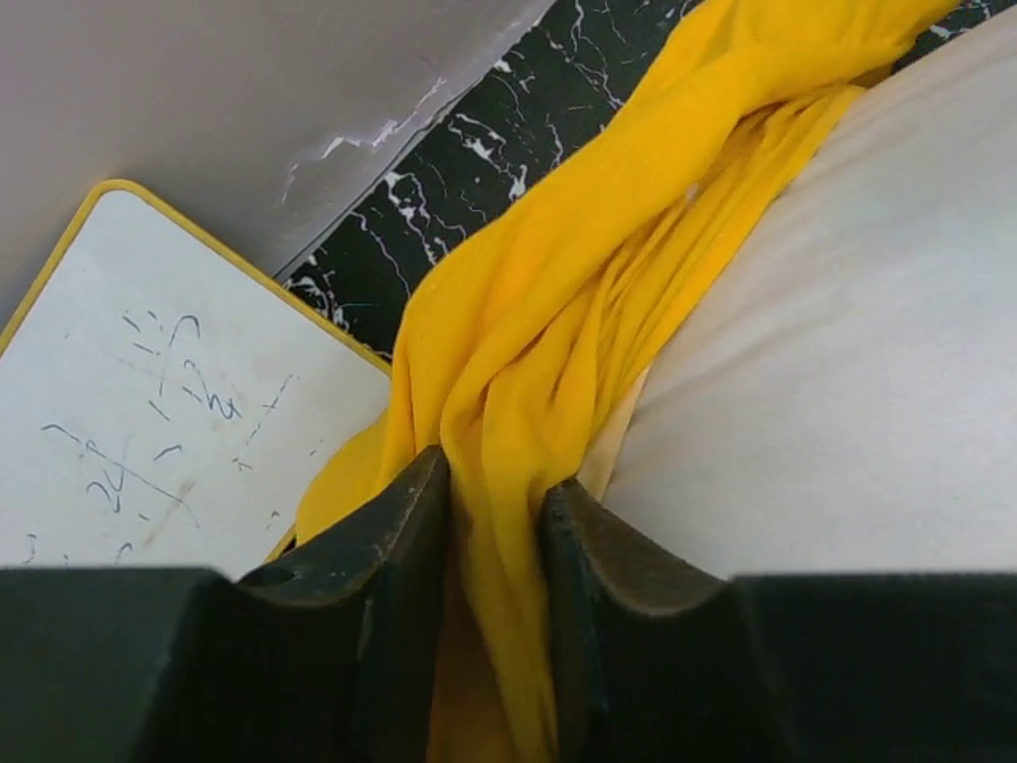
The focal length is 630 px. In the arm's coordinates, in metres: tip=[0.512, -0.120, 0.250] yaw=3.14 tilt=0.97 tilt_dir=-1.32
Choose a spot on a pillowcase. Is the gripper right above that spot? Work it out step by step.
Pillowcase: pixel (525, 367)
Where the gripper would land: (489, 464)
Gap right in the picture ≈ 0.011 m
Gap up in the picture ≈ 0.022 m
Picture right, in the arm's axes = (cos(yaw), sin(yaw)) = (cos(3.14), sin(3.14)) = (-1.000, 0.002)
Picture up, in the arm's axes = (-sin(yaw), cos(yaw)) = (-0.002, -1.000)
Move = gap right * picture right + gap up * picture up = 0.011 * (-1.000, 0.002) + 0.022 * (-0.002, -1.000) = (-0.011, -0.022) m
Target = tip + move = (0.512, -0.120) + (-0.011, -0.022) = (0.501, -0.142) m
Length of the move = sqrt((-0.011)^2 + (-0.022)^2) = 0.025 m
Lined up (within 0.02 m)? 0.025 >= 0.02, so no
